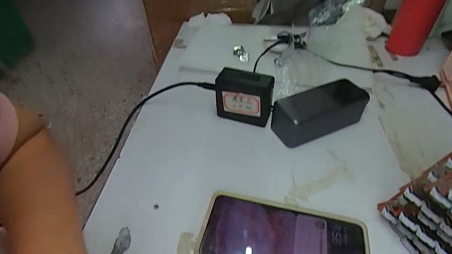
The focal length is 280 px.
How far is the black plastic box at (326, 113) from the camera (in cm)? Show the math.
Edge pixels: (271, 130), (367, 92)
Actual size ≈ 14.6 cm
Size in pixels = √((367 − 271)² + (130 − 92)²) = 103 px
Depth = focal length × actual size ÷ size in pixels = 280 × 14.6 ÷ 103 = 39.7 cm
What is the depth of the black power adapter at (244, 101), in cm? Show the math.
Edge pixels: (214, 89), (272, 101)
Actual size ≈ 8.5 cm
Size in pixels = √((272 − 214)² + (101 − 89)²) = 59 px
Depth = focal length × actual size ÷ size in pixels = 280 × 8.5 ÷ 59 = 40.3 cm
